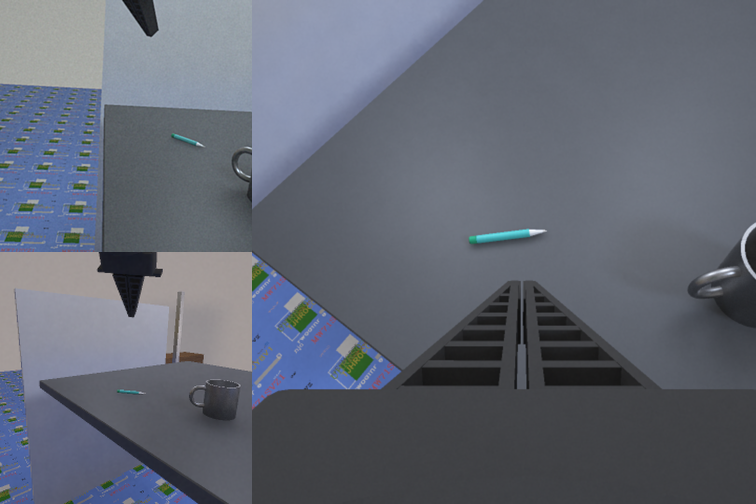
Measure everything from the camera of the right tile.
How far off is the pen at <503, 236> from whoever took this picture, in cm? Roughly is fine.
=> 44cm.
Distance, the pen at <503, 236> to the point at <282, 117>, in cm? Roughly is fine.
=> 51cm.
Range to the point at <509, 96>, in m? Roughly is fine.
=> 0.55m.
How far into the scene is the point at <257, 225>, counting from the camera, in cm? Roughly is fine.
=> 51cm.
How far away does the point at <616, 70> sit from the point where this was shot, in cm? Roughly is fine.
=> 55cm.
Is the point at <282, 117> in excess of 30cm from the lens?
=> Yep.
